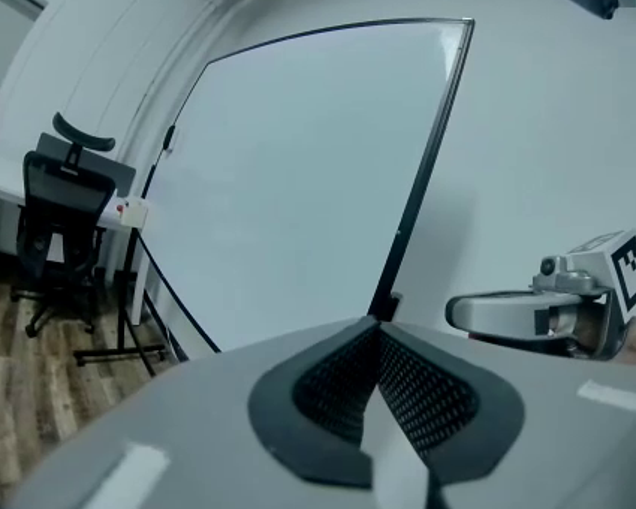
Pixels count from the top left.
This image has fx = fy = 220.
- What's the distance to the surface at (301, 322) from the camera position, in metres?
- The surface at (301, 322) sits about 0.366 metres away.
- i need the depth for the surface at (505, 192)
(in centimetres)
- 50.3 centimetres from the camera.
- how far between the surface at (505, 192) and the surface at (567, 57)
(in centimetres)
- Around 68.7 centimetres, point to point.
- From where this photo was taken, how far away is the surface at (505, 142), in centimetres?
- Its depth is about 49.4 centimetres.
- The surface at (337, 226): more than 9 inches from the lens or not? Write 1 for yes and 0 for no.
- 1
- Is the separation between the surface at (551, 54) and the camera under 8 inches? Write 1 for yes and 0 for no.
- 0
